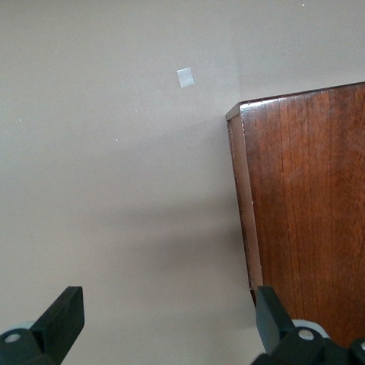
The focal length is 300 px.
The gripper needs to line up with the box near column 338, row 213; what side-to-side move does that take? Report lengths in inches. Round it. Right by 7 in
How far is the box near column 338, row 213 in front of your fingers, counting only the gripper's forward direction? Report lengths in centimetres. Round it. 17 cm
